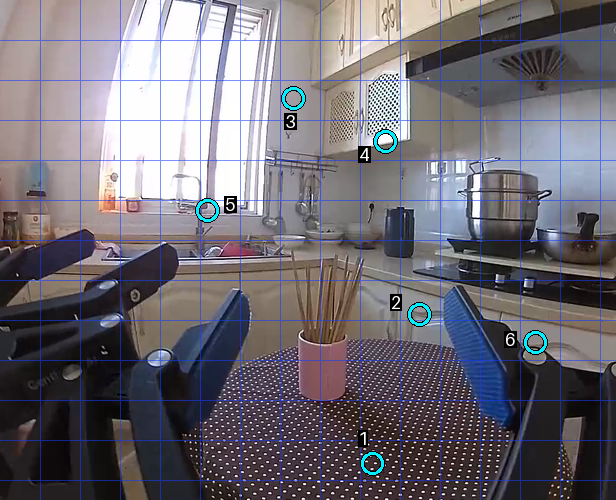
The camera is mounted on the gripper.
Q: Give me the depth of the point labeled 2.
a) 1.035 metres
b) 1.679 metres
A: a
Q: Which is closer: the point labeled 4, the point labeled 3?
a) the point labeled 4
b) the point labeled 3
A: a
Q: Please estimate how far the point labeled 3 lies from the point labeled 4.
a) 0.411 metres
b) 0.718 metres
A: b
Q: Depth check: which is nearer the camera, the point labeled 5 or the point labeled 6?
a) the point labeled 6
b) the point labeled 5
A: a
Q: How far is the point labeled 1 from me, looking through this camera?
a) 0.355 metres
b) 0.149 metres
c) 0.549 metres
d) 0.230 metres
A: a
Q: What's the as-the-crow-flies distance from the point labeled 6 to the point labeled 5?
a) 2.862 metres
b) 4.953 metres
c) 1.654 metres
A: c
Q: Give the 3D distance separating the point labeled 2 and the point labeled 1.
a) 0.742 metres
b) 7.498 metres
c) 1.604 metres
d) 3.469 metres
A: a
